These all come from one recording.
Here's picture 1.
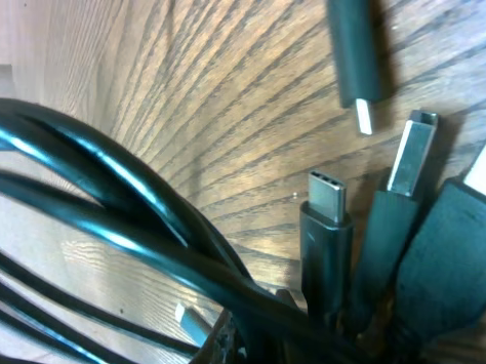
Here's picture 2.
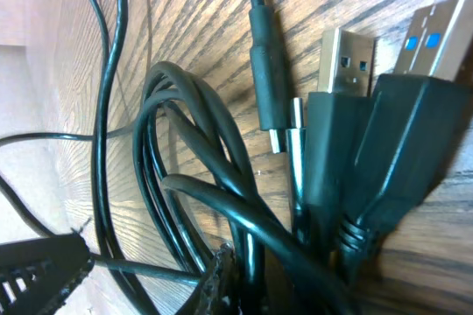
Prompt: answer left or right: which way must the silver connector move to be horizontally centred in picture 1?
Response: left

